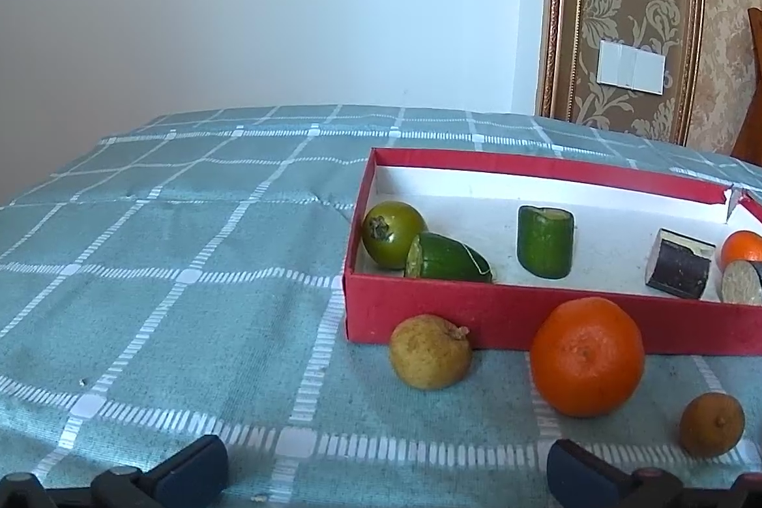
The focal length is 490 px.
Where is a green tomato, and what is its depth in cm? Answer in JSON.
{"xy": [392, 225], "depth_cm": 23.4}
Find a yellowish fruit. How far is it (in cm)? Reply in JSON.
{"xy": [431, 355], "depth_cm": 17.2}
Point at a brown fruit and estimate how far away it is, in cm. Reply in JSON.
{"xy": [714, 419], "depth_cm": 14.4}
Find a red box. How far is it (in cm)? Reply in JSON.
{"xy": [467, 195], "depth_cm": 34.2}
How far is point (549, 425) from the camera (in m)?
0.169
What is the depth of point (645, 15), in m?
0.721
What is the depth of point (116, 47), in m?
0.678
